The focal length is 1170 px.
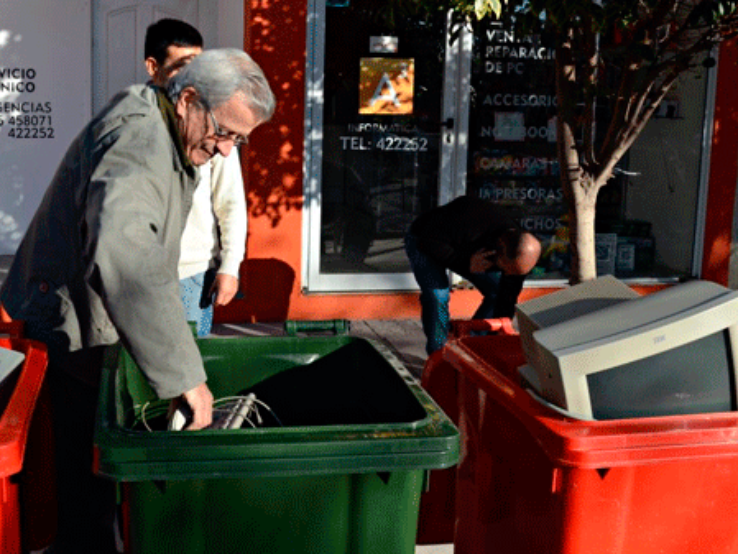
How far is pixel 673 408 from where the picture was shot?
281cm

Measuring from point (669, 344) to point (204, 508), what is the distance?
45.6 inches

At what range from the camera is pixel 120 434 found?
2417mm

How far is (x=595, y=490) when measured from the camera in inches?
107

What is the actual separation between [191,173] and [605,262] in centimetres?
582

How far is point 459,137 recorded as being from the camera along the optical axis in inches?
310

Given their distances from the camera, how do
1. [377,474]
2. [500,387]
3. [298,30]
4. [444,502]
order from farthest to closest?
[298,30] → [444,502] → [500,387] → [377,474]

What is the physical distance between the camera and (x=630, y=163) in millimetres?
8537

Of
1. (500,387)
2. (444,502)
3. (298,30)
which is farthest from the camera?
(298,30)

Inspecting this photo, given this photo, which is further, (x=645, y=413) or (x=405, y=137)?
(x=405, y=137)

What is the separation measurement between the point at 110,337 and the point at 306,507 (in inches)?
35.2

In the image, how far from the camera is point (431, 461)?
250cm

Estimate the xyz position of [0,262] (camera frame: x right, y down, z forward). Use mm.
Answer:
(-2715, -109, 8534)

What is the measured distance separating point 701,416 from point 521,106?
5.44 m

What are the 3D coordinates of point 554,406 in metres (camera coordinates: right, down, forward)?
(0.44, 0.31, 2.77)

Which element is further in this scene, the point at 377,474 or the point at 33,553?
the point at 33,553

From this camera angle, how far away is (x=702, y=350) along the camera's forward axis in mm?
2825

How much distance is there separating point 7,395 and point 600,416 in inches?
56.4

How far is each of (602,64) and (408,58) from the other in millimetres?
2470

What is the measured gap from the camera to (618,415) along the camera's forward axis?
2.79 meters

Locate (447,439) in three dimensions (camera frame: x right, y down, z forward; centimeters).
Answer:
(17, 35, 251)

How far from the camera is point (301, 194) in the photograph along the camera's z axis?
7.58 meters

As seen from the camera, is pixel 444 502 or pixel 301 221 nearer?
pixel 444 502
